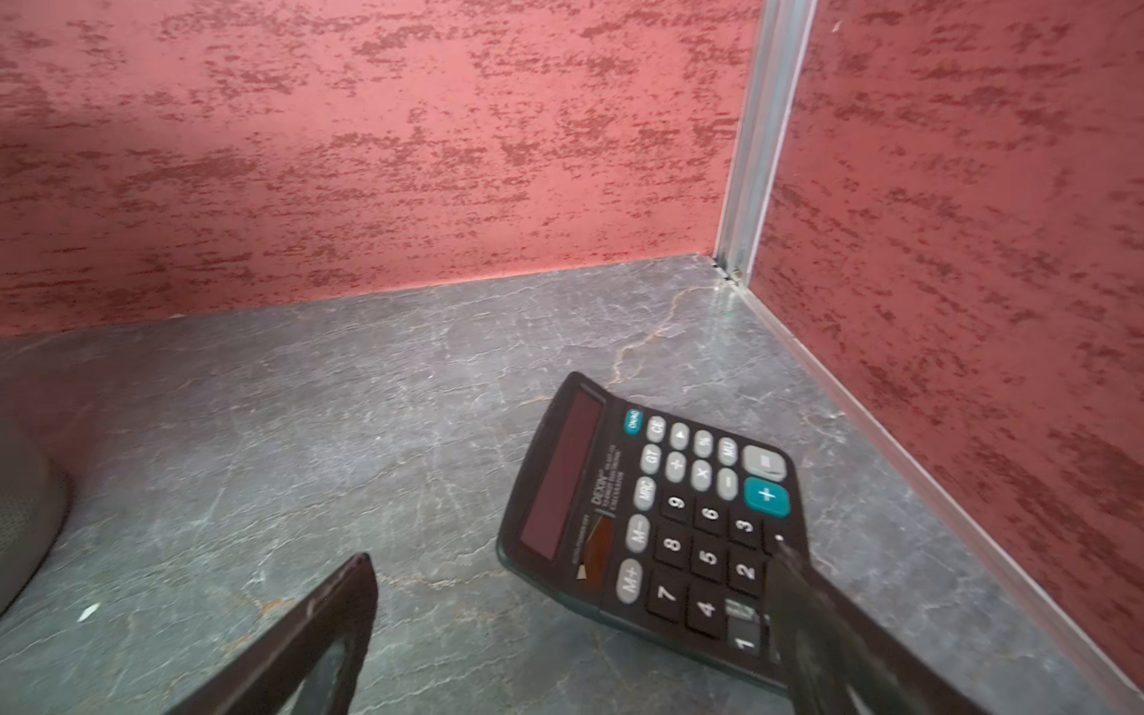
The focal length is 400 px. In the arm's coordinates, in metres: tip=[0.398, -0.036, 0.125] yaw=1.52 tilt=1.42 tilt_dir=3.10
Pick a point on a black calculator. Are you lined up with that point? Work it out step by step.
Black calculator: at (656, 507)
Where the gripper would land, going straight down: below the picture
Error right in the picture ≈ 0.043 m
Error up in the picture ≈ 0.075 m
Picture right, in the arm's axes = (cos(yaw), sin(yaw)) = (cos(1.52), sin(1.52)) = (0.051, 0.999)
Picture up, in the arm's axes = (-sin(yaw), cos(yaw)) = (-0.999, 0.051)
Move = error right × picture right + error up × picture up = 0.043 × (0.051, 0.999) + 0.075 × (-0.999, 0.051) = (-0.073, 0.047) m
Target = tip + move = (0.398, -0.036) + (-0.073, 0.047) = (0.325, 0.011) m
Length of the move = √((-0.073)² + 0.047²) = 0.087 m
Lined up (within 0.02 m)? 0.087 ≥ 0.02, so no
